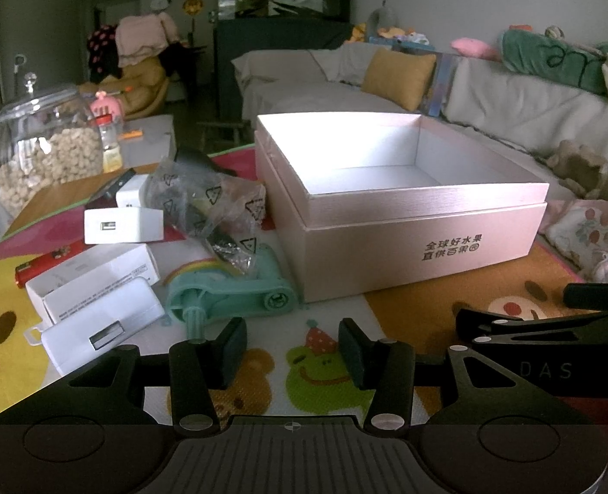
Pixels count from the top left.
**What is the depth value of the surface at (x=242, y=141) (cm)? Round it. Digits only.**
182

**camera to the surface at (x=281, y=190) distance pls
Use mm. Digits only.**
202

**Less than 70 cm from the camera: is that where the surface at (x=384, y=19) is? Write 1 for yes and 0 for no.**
0

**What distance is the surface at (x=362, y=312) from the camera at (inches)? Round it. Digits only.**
7

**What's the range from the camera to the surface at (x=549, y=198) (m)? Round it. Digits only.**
0.51

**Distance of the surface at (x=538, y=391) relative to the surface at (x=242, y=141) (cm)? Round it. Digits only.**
193

